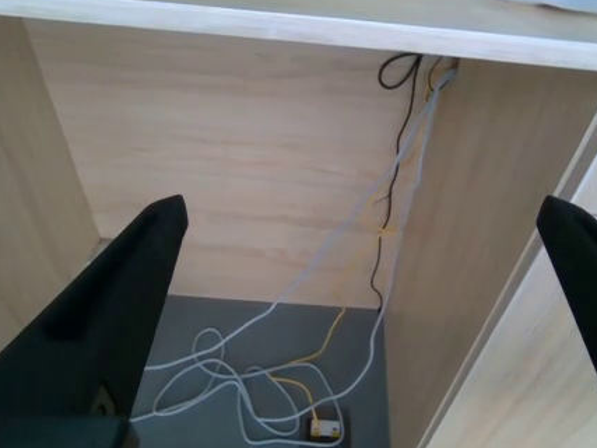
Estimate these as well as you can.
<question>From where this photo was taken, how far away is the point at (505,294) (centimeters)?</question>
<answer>approx. 52.4 cm</answer>
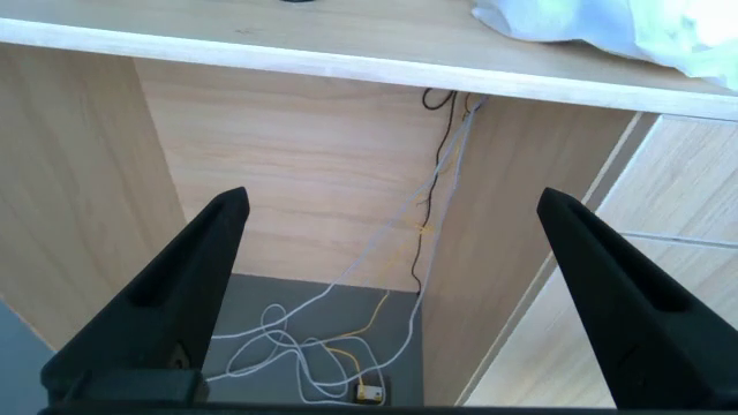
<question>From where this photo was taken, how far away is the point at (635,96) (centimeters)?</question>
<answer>approx. 26.3 cm</answer>
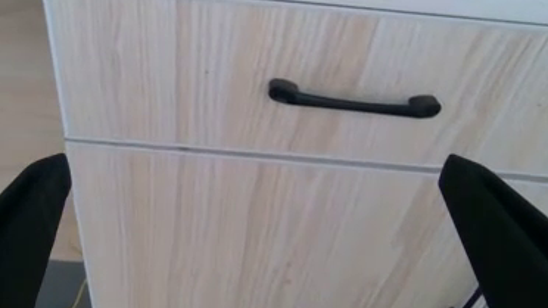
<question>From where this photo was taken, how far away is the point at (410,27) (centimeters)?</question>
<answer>approx. 31.7 cm</answer>
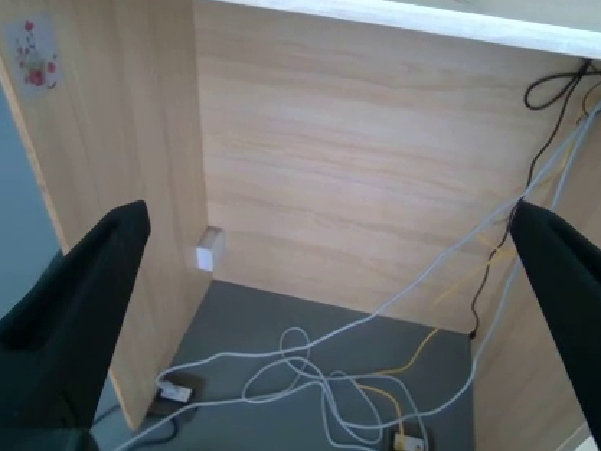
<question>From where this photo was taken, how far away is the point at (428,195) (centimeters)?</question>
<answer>approx. 105.9 cm</answer>
